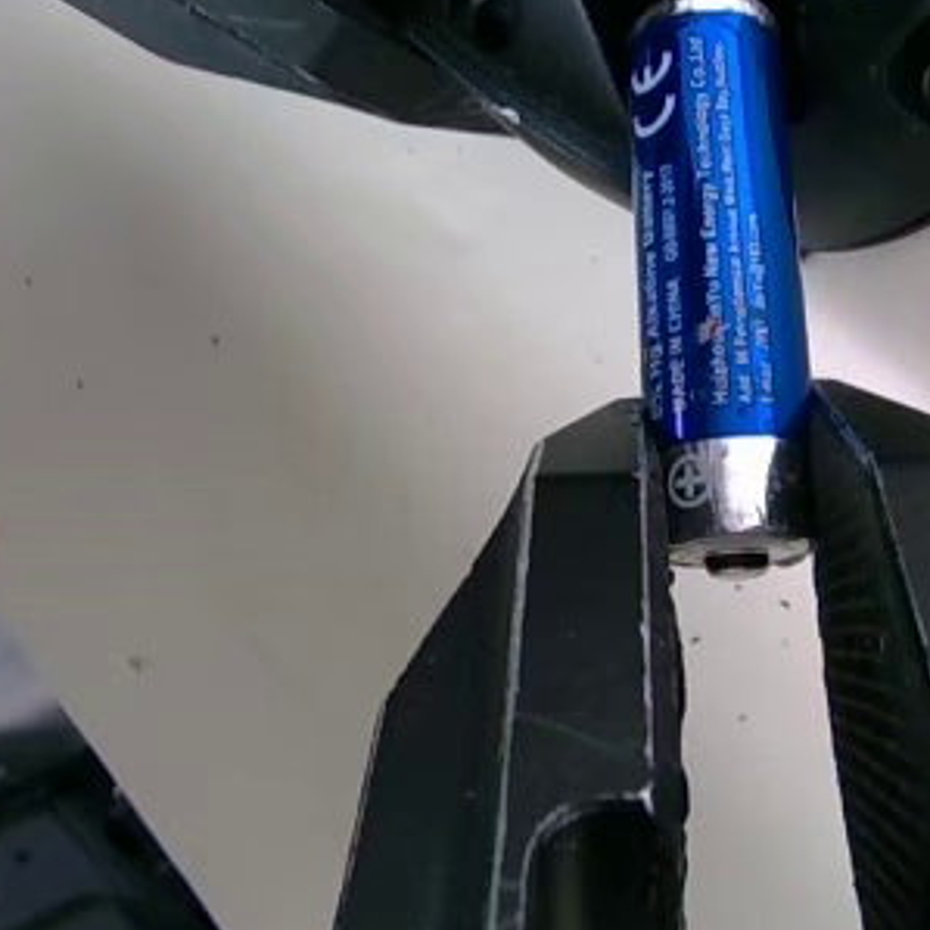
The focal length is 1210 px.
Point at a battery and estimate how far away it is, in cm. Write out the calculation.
Position in the image: (726, 381)
Edges: (639, 287), (797, 279)
Size in the image = sqrt((797 - 639)**2 + (287 - 279)**2) = 158 px
Real size ~ 1.3 cm
Distance from the camera = focal length * real size / size in the image = 1210 * 1.3 / 158 = 10.0 cm
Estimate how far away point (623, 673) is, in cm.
6.4
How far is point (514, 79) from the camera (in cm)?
11.7
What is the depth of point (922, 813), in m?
0.063
